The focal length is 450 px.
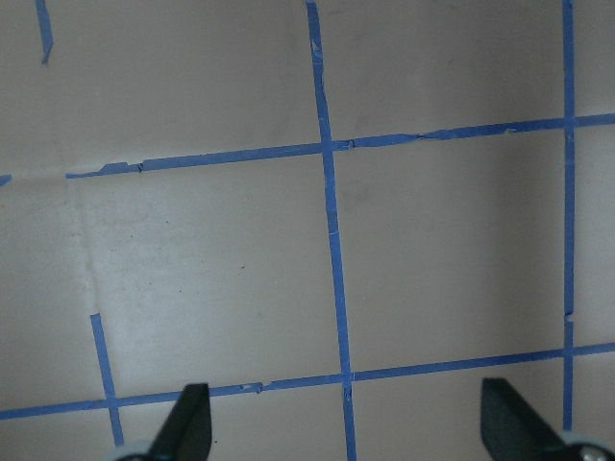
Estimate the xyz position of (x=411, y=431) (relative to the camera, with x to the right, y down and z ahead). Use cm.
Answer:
(11.2, 22.0, 48.7)

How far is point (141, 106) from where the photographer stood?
0.419m

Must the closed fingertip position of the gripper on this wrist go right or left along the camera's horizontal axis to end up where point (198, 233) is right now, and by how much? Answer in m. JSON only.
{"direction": "left", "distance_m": 0.121}

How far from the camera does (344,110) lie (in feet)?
1.398

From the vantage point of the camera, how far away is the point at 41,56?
16.06 inches

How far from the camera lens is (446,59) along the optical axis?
42.1cm

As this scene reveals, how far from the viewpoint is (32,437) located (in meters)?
0.472

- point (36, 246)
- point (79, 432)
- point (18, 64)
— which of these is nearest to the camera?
point (18, 64)

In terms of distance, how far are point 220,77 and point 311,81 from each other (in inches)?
3.35

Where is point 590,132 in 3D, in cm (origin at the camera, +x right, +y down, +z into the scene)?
(27.6, -9.7, 43.7)

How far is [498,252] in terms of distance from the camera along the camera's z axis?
455 mm

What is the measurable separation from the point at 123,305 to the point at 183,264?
0.245 feet

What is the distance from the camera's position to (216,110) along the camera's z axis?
42.2 centimetres

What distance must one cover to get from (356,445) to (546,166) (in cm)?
35.3

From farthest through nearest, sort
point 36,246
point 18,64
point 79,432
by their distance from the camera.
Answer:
point 79,432 > point 36,246 > point 18,64

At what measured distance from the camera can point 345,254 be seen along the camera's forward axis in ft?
1.478

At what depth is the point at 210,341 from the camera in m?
0.461

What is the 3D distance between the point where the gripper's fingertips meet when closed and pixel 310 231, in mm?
291

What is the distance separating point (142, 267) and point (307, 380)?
206 millimetres

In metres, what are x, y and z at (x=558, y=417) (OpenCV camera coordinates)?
(0.275, 0.206, 0.490)

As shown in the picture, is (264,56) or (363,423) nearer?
(264,56)

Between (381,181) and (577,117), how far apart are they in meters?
0.201

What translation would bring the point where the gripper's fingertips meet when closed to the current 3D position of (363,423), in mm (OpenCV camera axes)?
(47, 151, 323)

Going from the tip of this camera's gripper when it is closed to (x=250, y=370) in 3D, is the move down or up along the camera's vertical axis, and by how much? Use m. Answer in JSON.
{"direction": "down", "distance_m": 0.089}

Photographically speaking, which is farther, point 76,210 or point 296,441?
point 296,441

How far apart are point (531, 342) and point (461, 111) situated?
25.4 cm
